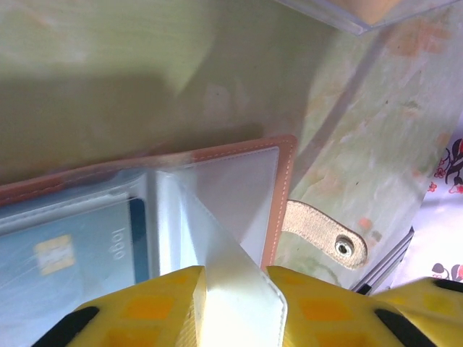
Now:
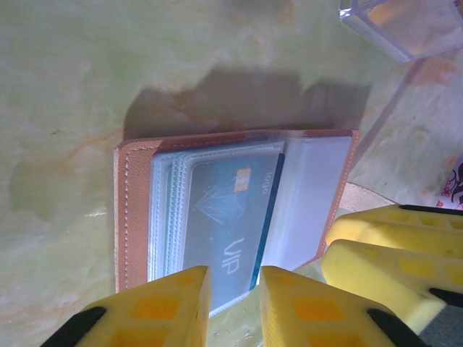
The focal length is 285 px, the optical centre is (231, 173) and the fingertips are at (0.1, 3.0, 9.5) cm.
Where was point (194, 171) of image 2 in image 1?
out of view
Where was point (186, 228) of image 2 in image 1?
out of view
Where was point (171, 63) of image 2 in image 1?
out of view
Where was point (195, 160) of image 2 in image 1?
out of view
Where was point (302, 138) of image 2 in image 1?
[184, 165]
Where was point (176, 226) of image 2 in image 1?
out of view
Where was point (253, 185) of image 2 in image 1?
[88, 254]
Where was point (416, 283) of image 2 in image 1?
out of view
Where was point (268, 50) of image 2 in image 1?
[74, 36]
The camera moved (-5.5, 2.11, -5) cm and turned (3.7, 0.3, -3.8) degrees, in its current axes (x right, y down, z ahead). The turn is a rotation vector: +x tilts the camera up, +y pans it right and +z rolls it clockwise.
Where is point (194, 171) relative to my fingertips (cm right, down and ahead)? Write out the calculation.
Same point in image 1: out of view, so can't triangulate
Depth by eye ~ 10.8 cm
Right of the camera = (x - centre x) * depth / focal length = (194 - 231) * 10.8 / 285 = -1.4 cm
Down from the camera = (y - centre y) * depth / focal length = (171 - 173) * 10.8 / 285 = -0.1 cm
From the fingertips = (right, down, depth) - fingertips = (-1.4, -0.1, 10.8) - (0.1, 3.0, 9.5) = (-1.5, -3.1, 1.3) cm
Between the fingers? no
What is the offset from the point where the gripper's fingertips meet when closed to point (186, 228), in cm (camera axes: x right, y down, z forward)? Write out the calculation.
Same point in image 1: out of view, so can't triangulate
Depth by eye ~ 11.5 cm
Right of the camera = (x - centre x) * depth / focal length = (186 - 231) * 11.5 / 285 = -1.8 cm
Down from the camera = (y - centre y) * depth / focal length = (228 - 173) * 11.5 / 285 = 2.2 cm
From the fingertips = (right, down, depth) - fingertips = (-1.8, 2.2, 11.5) - (0.1, 3.0, 9.5) = (-1.9, -0.8, 2.0) cm
Between the fingers? no
